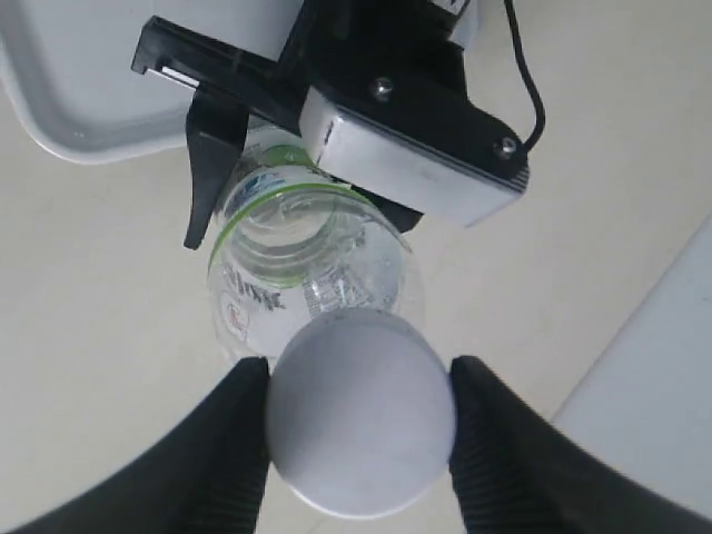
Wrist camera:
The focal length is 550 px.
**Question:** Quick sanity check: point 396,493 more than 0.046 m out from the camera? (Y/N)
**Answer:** Y

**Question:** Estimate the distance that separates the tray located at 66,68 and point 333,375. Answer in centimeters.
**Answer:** About 24.5 cm apart.

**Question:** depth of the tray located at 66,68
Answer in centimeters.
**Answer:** About 27.1 cm from the camera.

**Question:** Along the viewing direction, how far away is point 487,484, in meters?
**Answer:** 0.091 m or so.

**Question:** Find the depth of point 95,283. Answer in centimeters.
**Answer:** 30.5 cm or so.

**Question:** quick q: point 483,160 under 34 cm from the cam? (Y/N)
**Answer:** Y

